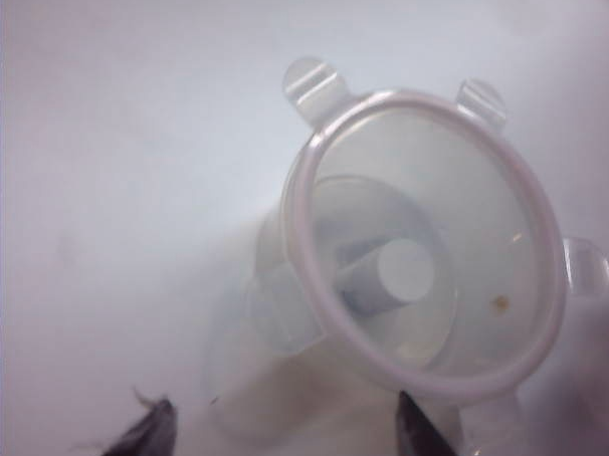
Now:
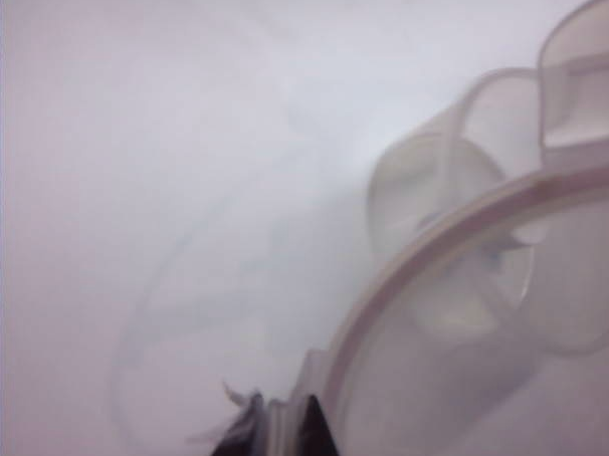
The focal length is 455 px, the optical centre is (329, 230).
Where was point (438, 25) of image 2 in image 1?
[307, 22]
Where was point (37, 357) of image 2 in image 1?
out of view
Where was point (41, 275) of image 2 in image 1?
out of view
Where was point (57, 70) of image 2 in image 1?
out of view
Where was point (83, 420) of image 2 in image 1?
out of view
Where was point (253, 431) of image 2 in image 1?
on the gripper
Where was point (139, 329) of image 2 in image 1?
out of view
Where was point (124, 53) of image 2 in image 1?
out of view
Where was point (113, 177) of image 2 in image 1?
out of view
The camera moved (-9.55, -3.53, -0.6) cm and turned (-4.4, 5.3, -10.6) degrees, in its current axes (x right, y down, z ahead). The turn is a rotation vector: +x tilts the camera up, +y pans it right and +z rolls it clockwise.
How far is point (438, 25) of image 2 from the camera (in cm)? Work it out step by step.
Match in image 1: (307, 22)
Lens distortion: small
With the camera's turn undone = (307, 22) rotated by (4.4, -5.3, 10.6) degrees = (307, -27)
Disparity in x = 307 − 438 = -131 px
Pixels from centre = 307 − 329 = -22 px
Depth = (focal length × move right − pixels from centre × move ahead) ÷ disparity = (455 × (-9.55) − (-22) × (-0.6)) ÷ (-131) = (-4345.25 − 13.2) ÷ (-131) = -4358.45 ÷ (-131) = 33.3 cm
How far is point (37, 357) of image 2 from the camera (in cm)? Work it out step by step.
Match in image 1: out of view, so can't triangulate
Depth by eye ≈ 17.0 cm
